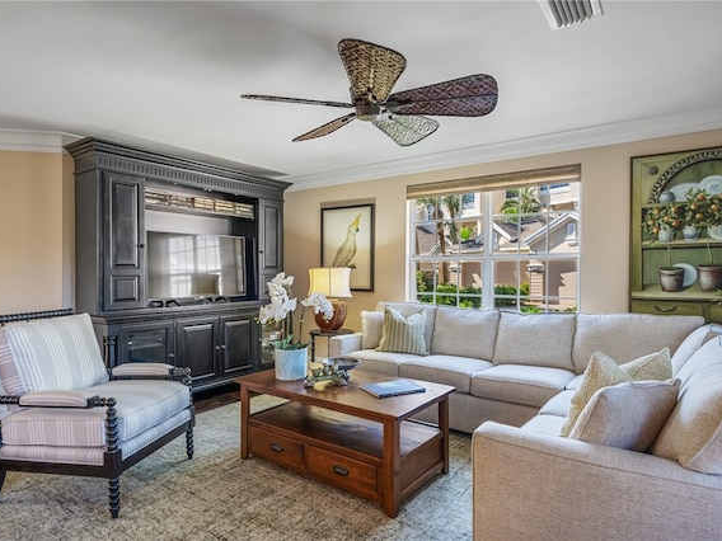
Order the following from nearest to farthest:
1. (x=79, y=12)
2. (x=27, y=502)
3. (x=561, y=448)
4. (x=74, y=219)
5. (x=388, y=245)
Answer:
(x=561, y=448), (x=79, y=12), (x=27, y=502), (x=74, y=219), (x=388, y=245)

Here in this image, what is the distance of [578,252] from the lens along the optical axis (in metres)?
3.82

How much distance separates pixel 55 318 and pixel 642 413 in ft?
10.5

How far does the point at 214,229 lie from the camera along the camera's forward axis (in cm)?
495

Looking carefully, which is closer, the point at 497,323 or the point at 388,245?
the point at 497,323

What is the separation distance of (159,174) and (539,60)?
128 inches

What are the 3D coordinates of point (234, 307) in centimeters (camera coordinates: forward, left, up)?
(458, 132, -39)

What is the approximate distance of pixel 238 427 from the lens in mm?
3417

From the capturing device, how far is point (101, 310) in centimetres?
362

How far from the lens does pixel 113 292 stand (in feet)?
12.2

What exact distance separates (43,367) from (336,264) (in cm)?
327

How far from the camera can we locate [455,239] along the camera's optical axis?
4567mm

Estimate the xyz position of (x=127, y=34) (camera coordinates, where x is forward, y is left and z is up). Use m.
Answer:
(2.12, 1.13, 1.14)

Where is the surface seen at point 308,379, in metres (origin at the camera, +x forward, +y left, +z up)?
(2.78, 0.33, -0.69)

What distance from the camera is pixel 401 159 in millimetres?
4602

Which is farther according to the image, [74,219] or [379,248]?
[379,248]

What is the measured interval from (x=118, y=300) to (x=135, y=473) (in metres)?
1.63

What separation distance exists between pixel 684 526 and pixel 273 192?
4670mm

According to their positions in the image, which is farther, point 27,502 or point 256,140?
point 256,140

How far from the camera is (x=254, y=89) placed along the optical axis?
9.14ft

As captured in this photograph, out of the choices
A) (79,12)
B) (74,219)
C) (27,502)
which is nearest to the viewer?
(79,12)

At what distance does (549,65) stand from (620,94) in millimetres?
765

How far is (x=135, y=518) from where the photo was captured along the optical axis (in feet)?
7.13
